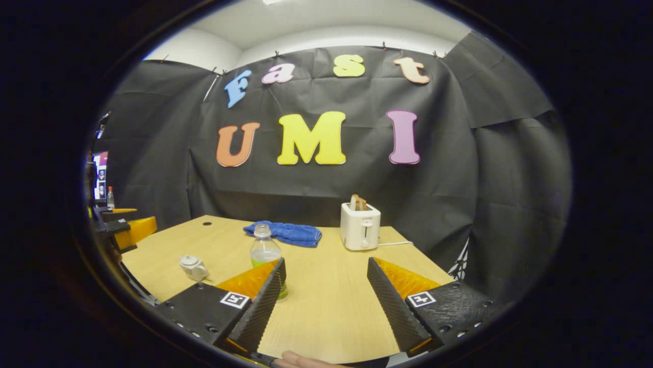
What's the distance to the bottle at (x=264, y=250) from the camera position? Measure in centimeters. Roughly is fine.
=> Its depth is about 27 cm.
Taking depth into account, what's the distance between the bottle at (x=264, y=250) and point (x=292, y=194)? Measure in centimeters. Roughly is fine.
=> About 57 cm apart.
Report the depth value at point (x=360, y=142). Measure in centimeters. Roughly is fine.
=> 77 cm, roughly.
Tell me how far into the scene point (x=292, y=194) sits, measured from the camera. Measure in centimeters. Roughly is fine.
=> The depth is 84 cm.
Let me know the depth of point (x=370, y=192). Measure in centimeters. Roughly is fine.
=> Close to 78 cm.
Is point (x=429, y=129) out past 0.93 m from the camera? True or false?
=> false
